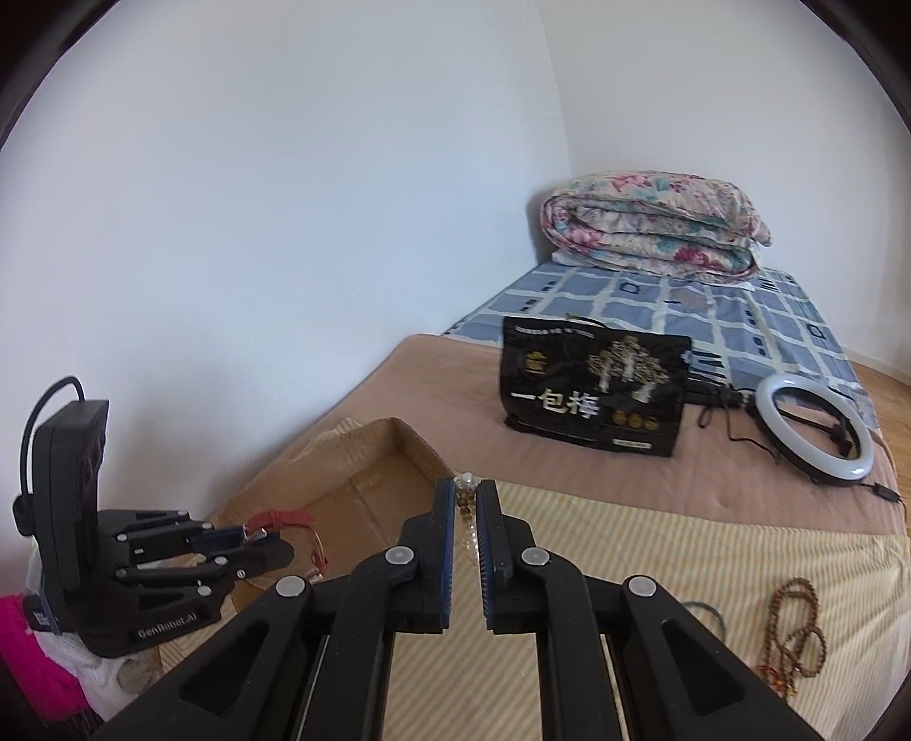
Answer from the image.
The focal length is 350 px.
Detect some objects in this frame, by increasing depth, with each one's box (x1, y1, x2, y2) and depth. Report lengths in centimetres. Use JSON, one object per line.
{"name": "black plastic bag", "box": [500, 317, 692, 457], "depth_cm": 40.2}
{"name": "cardboard box", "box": [213, 418, 453, 610], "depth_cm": 41.2}
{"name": "folded floral quilt", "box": [541, 171, 772, 283], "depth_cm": 78.9}

